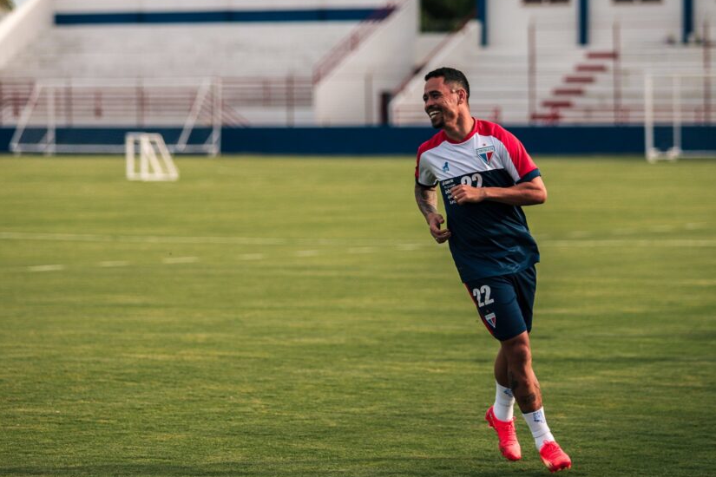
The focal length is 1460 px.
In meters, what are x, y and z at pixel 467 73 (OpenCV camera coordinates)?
(4.14, -6.25, 55.20)

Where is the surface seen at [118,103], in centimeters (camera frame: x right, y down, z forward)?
(-990, -558, 6004)

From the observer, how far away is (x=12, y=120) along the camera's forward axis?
60184mm

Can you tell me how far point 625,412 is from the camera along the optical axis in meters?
8.48

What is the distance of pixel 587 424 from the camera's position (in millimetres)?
8165

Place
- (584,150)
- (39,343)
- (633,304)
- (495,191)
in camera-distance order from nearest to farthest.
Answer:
(495,191)
(39,343)
(633,304)
(584,150)

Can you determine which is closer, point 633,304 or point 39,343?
point 39,343

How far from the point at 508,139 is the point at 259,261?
1019 cm

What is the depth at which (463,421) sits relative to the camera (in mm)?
8301

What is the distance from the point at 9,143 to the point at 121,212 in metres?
29.8

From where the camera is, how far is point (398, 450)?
7.54m

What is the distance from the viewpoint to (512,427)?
7.36m

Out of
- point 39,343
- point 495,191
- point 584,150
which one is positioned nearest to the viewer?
point 495,191

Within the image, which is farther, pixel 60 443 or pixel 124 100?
pixel 124 100

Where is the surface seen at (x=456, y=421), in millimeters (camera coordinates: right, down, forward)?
(555, 1038, 8269)

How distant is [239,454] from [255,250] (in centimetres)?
1121

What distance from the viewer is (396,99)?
5275 cm

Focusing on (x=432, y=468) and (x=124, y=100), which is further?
(x=124, y=100)

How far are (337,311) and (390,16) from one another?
159 feet

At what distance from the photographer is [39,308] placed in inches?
516

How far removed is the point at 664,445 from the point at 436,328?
4.40 metres

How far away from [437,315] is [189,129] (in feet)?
134

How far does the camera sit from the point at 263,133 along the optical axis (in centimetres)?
5052
